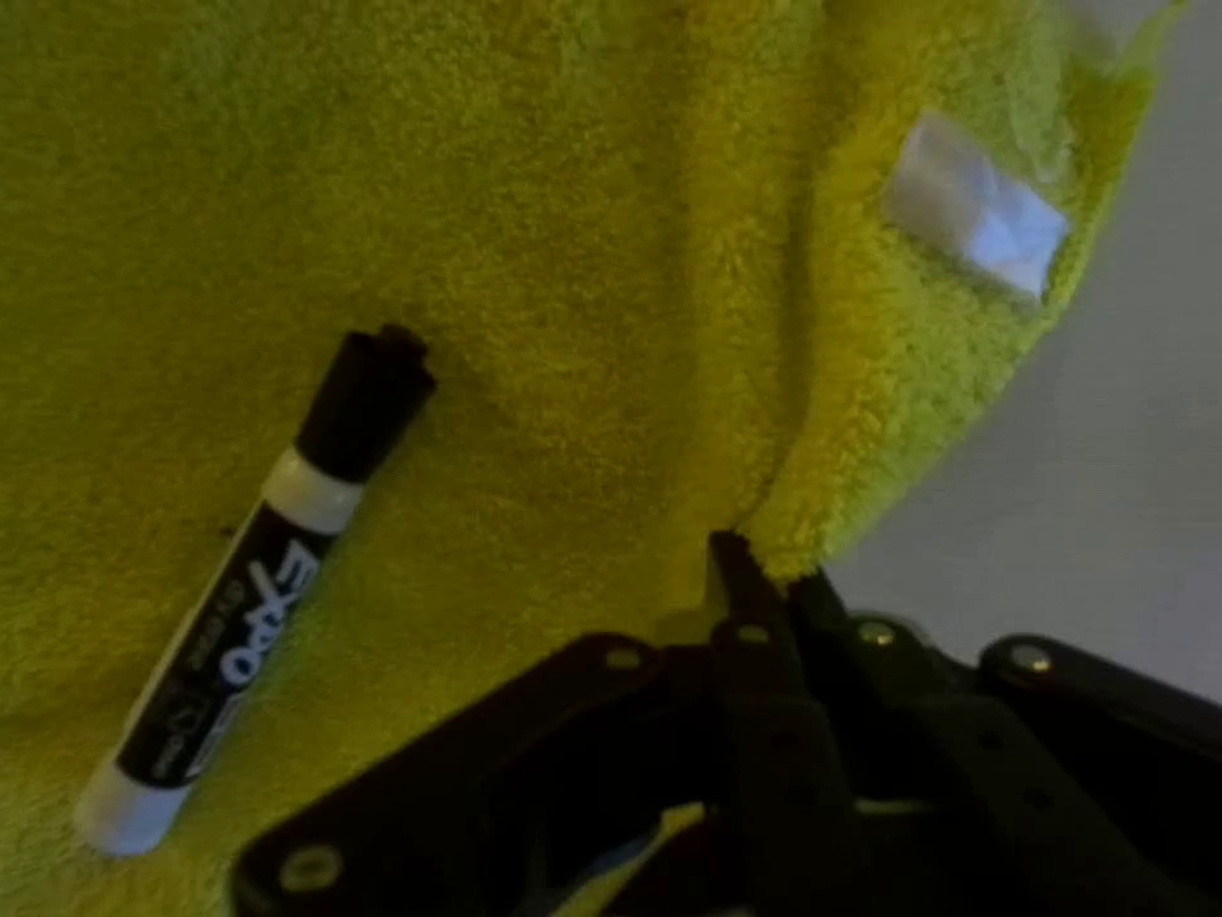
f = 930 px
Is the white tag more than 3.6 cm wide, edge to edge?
no
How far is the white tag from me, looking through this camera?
roughly 14 cm
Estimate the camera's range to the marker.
roughly 17 cm
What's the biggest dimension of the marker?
roughly 12 cm
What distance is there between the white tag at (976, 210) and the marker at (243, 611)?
roughly 14 cm
